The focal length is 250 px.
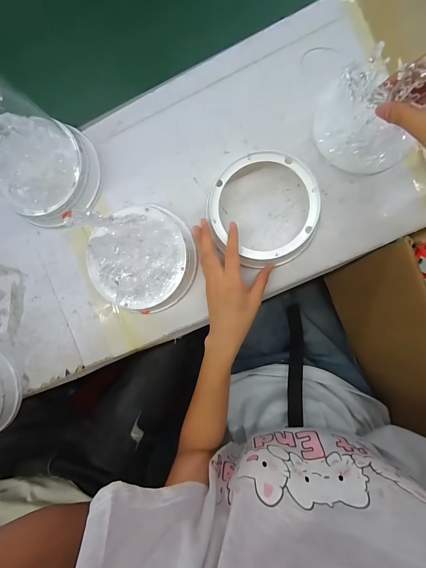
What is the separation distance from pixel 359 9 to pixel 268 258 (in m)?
0.355

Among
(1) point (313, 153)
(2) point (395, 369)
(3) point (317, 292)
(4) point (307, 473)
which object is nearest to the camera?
(4) point (307, 473)

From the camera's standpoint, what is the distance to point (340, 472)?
27.1cm

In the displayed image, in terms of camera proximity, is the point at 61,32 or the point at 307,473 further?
the point at 61,32

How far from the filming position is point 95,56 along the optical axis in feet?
1.499

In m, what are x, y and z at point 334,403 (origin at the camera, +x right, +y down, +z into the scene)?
(0.210, 0.206, 0.434)

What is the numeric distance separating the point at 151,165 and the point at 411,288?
0.399 meters

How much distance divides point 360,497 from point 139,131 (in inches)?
19.99

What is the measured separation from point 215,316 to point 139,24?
579 millimetres

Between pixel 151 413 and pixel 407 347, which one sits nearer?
pixel 407 347

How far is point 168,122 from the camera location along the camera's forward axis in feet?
1.193

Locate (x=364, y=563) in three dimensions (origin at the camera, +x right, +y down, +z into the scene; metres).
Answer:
(0.112, 0.207, 0.187)

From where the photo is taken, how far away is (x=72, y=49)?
42.8cm

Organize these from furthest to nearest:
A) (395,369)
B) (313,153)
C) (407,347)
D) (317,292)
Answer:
1. (317,292)
2. (395,369)
3. (407,347)
4. (313,153)

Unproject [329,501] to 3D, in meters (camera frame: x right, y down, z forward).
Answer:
(0.113, 0.212, 0.246)

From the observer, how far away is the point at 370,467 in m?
0.259

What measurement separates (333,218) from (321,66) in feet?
0.672

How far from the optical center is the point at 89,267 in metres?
0.345

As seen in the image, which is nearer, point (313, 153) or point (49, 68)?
point (313, 153)

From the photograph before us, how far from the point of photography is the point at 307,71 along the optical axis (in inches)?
13.62

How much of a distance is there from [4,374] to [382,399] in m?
0.643

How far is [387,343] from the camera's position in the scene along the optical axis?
0.413 meters

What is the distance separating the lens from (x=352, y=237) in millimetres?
343
